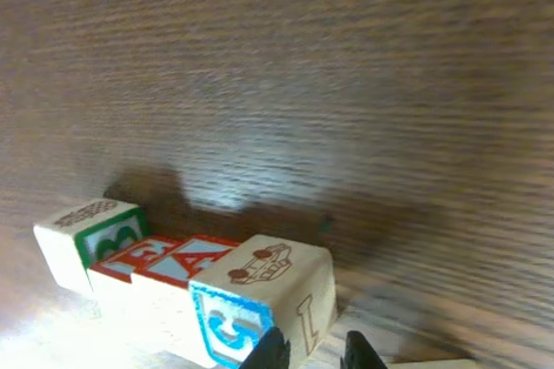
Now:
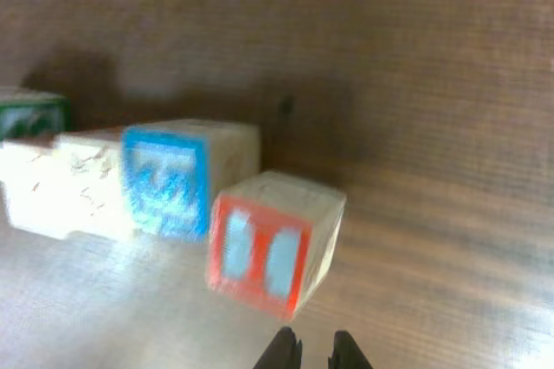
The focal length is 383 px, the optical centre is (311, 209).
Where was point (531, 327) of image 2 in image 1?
out of view
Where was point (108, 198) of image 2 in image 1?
[185, 334]
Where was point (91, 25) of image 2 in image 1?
[152, 141]
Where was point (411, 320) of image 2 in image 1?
out of view
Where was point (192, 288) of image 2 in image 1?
out of view
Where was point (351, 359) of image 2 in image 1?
on the gripper
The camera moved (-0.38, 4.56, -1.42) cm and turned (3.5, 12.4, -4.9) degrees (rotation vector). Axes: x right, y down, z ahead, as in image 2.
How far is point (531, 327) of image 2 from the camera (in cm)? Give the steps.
Same point in image 1: out of view, so can't triangulate
Depth by eye ~ 11.5 cm
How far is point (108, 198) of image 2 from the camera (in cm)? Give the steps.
Same point in image 1: (185, 334)
Lens distortion: small
Corrected for the turn = (185, 334) rotated by (-3.5, -12.4, 4.9) degrees = (67, 359)
Shift in y = 359 - 198 = 161 px
Pixels from centre = 359 - 209 = 150 px
Depth = (focal length * move down - pixels from centre * move ahead) / shift = (383 * 4.56 - 150 * (-1.42)) / 161 = (1746.48 - (-213)) / 161 = 1959.48 / 161 = 12.2 cm
